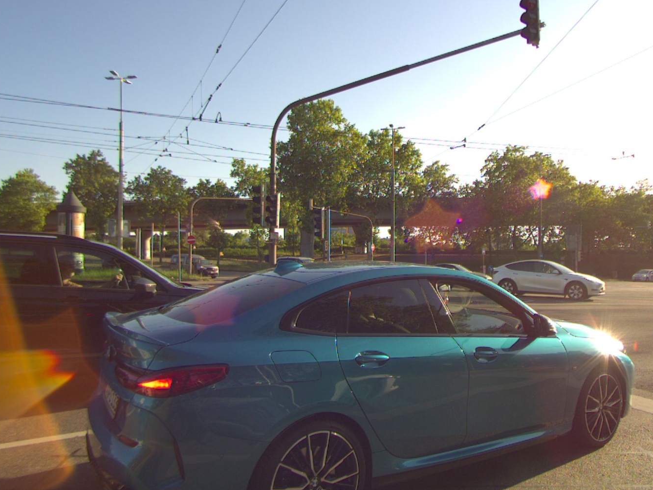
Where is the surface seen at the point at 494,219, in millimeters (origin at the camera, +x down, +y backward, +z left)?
(-3460, -67885, -24136)

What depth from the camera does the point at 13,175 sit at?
75.5 m

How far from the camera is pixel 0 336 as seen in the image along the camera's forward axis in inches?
174

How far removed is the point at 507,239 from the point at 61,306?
71747mm

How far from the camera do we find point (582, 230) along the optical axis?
2556 inches

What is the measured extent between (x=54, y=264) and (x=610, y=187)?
81400mm

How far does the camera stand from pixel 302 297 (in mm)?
2748

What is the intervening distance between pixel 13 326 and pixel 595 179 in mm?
76446

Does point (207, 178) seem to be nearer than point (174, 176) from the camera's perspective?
Yes

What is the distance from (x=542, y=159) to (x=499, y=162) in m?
5.80

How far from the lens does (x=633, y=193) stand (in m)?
68.5

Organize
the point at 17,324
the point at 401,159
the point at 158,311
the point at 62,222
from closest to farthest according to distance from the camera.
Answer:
1. the point at 158,311
2. the point at 17,324
3. the point at 62,222
4. the point at 401,159

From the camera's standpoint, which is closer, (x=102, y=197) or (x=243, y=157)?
(x=243, y=157)

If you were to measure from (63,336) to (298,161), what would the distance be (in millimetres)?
43035

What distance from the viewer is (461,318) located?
4.09 metres

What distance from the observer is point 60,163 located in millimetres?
68653

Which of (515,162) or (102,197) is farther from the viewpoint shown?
(102,197)

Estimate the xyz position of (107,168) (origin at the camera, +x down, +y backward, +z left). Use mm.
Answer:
(-10604, -71748, 31703)

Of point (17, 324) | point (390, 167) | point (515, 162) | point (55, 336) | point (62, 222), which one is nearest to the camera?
point (17, 324)

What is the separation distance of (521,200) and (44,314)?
68.6 metres

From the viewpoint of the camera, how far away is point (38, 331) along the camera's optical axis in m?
4.68

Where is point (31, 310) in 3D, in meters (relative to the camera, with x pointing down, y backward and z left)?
(0.59, -4.61, 2.74)

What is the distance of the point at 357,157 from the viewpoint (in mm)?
49150
